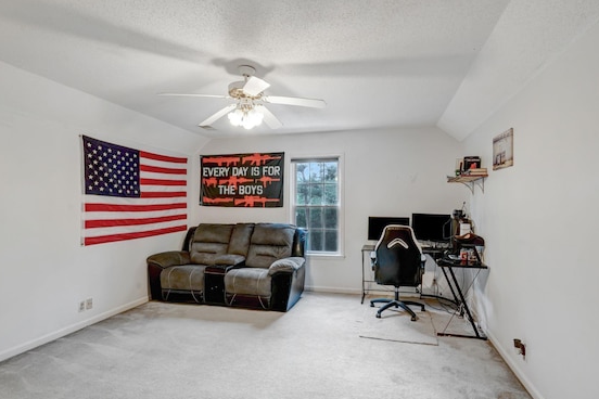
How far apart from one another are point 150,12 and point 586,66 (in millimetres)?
2503

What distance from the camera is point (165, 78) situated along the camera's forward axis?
9.22 feet

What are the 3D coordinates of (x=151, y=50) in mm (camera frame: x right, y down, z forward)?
(-1093, -1108, 2309)

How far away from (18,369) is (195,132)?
11.4 feet

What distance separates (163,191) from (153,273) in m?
1.25

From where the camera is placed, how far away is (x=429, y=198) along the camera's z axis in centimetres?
438

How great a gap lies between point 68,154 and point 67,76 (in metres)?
0.95

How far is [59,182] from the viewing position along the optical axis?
10.8ft

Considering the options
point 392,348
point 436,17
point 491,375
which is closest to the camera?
point 436,17

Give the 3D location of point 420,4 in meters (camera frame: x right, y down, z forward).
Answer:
(0.69, -1.10, 1.66)

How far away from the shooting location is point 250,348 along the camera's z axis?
9.51ft

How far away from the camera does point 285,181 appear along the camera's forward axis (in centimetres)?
501

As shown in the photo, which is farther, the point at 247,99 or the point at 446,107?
the point at 446,107

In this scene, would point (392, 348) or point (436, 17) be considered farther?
point (392, 348)

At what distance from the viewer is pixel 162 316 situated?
382 cm

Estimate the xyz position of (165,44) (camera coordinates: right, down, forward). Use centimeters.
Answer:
(-95, -111, 222)

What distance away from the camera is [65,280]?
3.34 metres

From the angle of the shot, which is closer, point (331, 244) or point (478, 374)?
point (478, 374)

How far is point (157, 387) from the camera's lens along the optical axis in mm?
2301

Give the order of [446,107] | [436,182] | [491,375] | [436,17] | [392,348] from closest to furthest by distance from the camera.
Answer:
[436,17] → [491,375] → [392,348] → [446,107] → [436,182]

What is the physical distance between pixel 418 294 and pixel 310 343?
219 cm

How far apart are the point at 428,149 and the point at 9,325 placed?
17.0 ft

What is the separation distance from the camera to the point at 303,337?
122 inches
